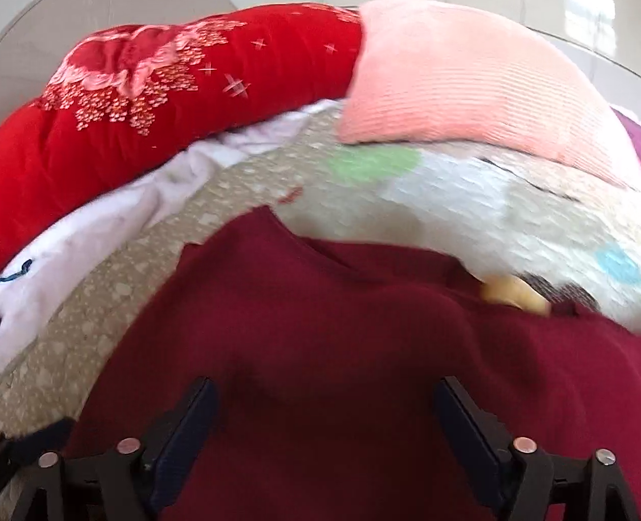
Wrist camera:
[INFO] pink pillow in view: Yes
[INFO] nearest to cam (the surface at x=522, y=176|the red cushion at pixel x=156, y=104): The surface at x=522, y=176
